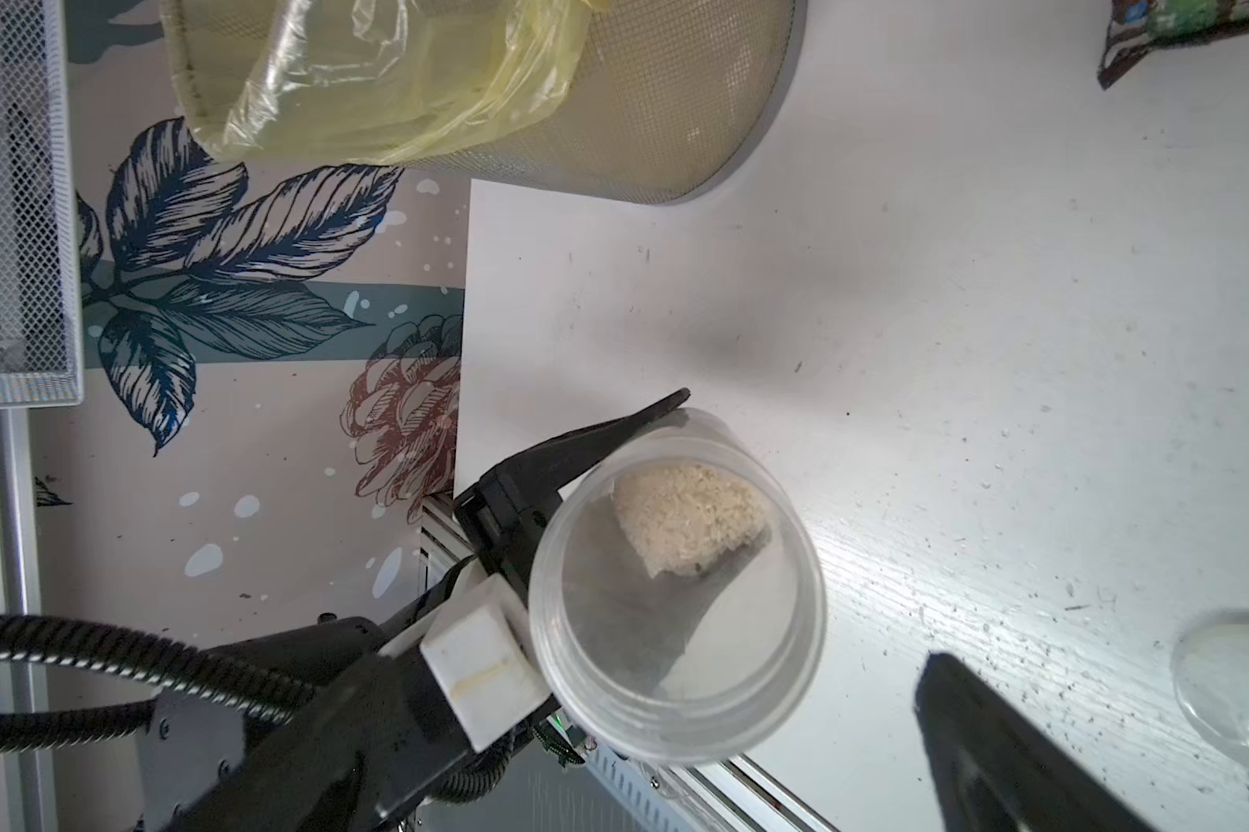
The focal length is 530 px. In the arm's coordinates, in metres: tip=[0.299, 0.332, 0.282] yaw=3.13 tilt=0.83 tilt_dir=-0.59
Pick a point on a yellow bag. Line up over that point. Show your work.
Yellow bag: at (375, 38)
Where the gripper would land: (987, 460)
Gap right in the image ≈ -0.121 m
Gap up in the image ≈ 0.147 m
Image right, in the arm's axes = (cos(yaw), sin(yaw)) = (cos(3.13), sin(3.13)) = (-1.000, 0.012)
Image up, in the arm's axes = (-sin(yaw), cos(yaw)) = (-0.012, -1.000)
Move = gap right × image right + gap up × image up = -0.121 × (-1.000, 0.012) + 0.147 × (-0.012, -1.000) = (0.119, -0.148) m
Target = tip + move = (0.299, 0.332) + (0.119, -0.148) = (0.418, 0.184) m
Length of the move = √(0.119² + (-0.148)²) = 0.190 m
Lined up to begin with (within 0.02 m)? 0.190 ≥ 0.02, so no
